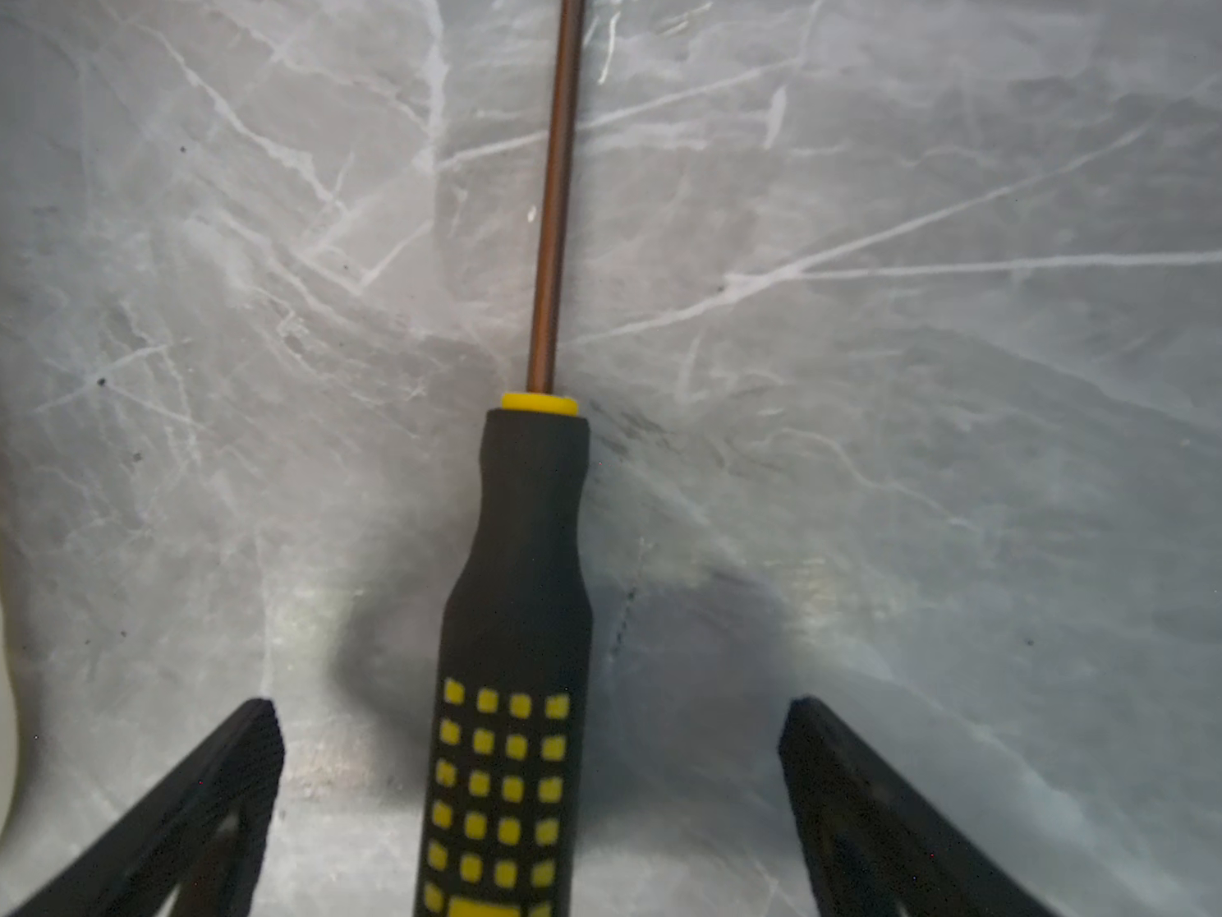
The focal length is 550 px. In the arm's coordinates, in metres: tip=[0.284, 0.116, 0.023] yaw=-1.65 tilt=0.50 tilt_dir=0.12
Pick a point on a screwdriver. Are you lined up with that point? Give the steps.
Screwdriver: pixel (496, 853)
Spot straight below the gripper: (537, 729)
Error right in the image ≈ -0.005 m
Error up in the image ≈ -0.011 m
Image right, in the arm's axes = (cos(yaw), sin(yaw)) = (cos(-1.65), sin(-1.65)) = (-0.079, -0.997)
Image up, in the arm's axes = (-sin(yaw), cos(yaw)) = (0.997, -0.079)
Move = error right × image right + error up × image up = -0.005 × (-0.079, -0.997) + (-0.011) × (0.997, -0.079) = (-0.011, 0.006) m
Goal = tip + move = (0.284, 0.116) + (-0.011, 0.006) = (0.273, 0.122) m
Distance to move = √((-0.011)² + 0.006²) = 0.013 m
Lined up (within 0.02 m)? 0.013 < 0.02, so yes
